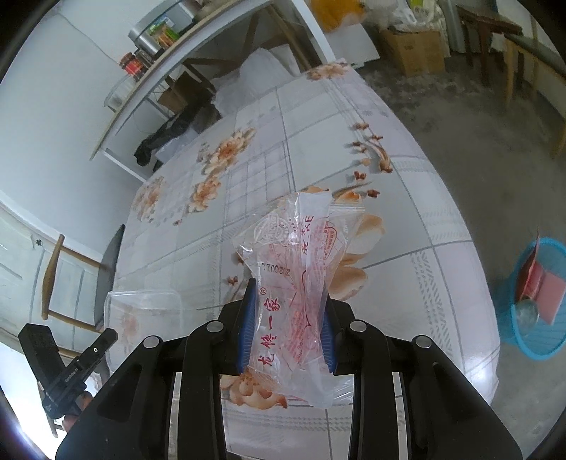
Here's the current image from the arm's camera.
In the depth comparison of pixel (311, 137) and pixel (423, 331), the closer one is pixel (423, 331).
Of pixel (445, 331) and pixel (387, 88), the more remote from the camera is pixel (387, 88).
Seen from the camera, of pixel (327, 145) and pixel (427, 110) the further one is pixel (427, 110).
Seen from the camera, pixel (216, 292) lies at a depth of 0.210 meters.
